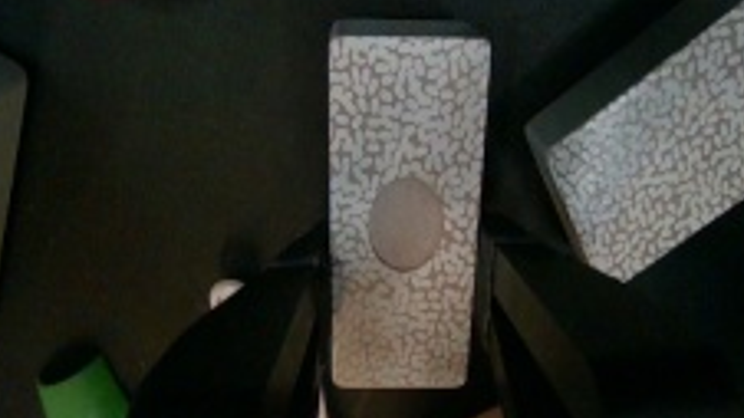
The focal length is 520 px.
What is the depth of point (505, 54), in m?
0.144
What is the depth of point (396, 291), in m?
0.129
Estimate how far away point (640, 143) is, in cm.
13.0
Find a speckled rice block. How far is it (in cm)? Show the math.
Pixel: (399, 202)
Edge pixels: (330, 205), (478, 205)
Size in pixels = 478 - 330 = 148 px
Actual size: about 3.5 cm
Distance from the camera = focal length * actual size / size in pixels = 520 * 3.5 / 148 = 12.3 cm
